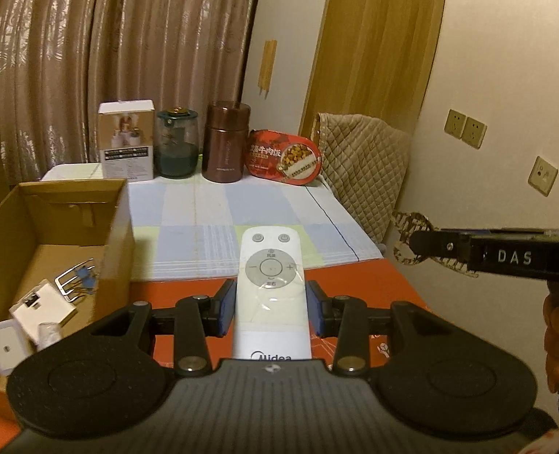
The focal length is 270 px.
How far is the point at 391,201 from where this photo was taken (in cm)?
100.0

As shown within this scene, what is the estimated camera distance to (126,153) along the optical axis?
54.9 cm

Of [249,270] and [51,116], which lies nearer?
[249,270]

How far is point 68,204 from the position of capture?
13.46 inches

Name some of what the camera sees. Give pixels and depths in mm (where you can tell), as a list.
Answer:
- dark glass jar [176, 143]
- red food tray [283, 158]: 711 mm
- open cardboard box [61, 225]: 357 mm
- brown flask [227, 141]: 626 mm
- white Midea remote control [270, 280]: 156 mm
- checked cloth [214, 214]: 560 mm

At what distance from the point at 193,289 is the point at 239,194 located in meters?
0.31

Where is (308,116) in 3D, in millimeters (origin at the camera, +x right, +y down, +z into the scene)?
(91, -337, 784)

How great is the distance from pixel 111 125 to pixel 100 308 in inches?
18.48

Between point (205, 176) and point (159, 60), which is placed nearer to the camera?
point (205, 176)

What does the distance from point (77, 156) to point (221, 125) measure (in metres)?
1.28

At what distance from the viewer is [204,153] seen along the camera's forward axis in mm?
659

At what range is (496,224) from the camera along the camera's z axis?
0.67 meters

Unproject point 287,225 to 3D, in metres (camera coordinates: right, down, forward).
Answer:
(0.017, -0.004, 0.575)

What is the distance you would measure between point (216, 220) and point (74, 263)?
0.969ft

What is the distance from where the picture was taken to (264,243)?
0.585 feet

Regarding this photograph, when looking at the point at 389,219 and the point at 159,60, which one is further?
the point at 159,60

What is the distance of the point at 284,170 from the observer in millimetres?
722

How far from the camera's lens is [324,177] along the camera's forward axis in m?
0.84
